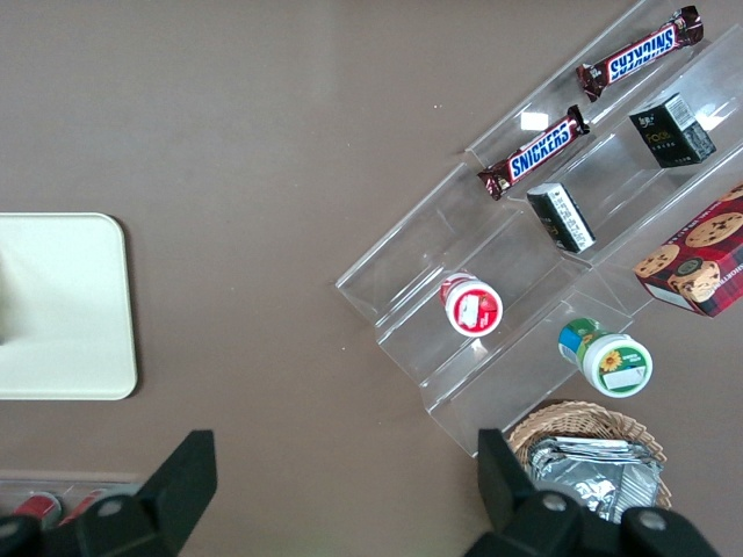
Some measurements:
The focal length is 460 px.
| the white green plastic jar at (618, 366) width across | 46 mm |
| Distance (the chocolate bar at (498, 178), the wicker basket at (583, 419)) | 344 mm |
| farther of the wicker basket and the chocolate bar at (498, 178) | the wicker basket |
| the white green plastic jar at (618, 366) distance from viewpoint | 376 mm |
